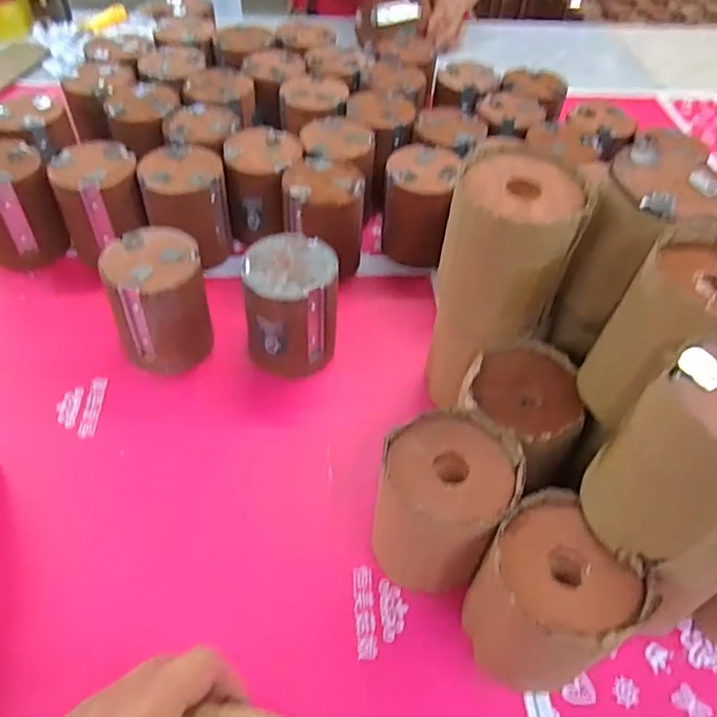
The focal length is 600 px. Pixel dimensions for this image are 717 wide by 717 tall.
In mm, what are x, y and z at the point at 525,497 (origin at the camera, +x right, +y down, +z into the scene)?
(100, 83, 358)

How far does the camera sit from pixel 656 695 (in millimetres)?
384

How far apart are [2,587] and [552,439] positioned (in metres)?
0.379

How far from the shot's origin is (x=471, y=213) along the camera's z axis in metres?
0.367

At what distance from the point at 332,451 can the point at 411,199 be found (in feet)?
0.847

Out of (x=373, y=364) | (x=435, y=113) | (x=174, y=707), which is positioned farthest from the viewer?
(x=435, y=113)

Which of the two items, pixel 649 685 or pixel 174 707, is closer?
pixel 174 707

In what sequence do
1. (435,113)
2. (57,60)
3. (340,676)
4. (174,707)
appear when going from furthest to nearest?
(57,60) > (435,113) > (340,676) > (174,707)

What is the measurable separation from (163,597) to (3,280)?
0.367 meters

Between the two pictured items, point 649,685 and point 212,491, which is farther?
point 212,491

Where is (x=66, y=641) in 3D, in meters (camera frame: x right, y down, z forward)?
(-0.194, 0.188, 0.398)

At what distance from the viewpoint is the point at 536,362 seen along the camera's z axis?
1.396 ft

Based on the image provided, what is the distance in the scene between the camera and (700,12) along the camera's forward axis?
1.294m

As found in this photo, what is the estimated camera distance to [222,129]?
2.019ft

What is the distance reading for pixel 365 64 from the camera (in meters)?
0.724

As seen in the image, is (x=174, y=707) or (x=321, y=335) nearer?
(x=174, y=707)

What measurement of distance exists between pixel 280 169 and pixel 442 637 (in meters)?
0.430

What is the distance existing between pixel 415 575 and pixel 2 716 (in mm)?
264

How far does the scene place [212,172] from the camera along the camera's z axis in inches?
22.45

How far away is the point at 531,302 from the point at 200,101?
45.4 centimetres

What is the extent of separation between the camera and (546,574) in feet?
1.086

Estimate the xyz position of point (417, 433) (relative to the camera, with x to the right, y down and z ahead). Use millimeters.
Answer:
(38, 48, 385)

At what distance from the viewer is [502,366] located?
0.430 m
